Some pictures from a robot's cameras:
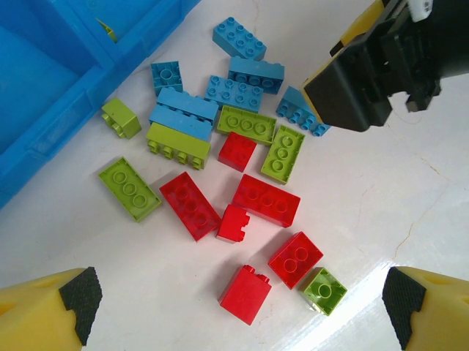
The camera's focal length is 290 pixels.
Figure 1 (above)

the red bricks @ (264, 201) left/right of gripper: right
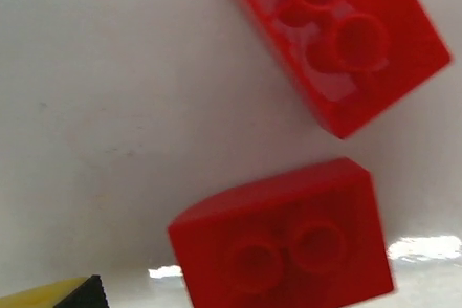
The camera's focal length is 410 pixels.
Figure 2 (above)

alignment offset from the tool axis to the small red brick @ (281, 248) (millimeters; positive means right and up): [-1, 7]
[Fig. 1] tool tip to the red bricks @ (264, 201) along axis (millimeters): 182
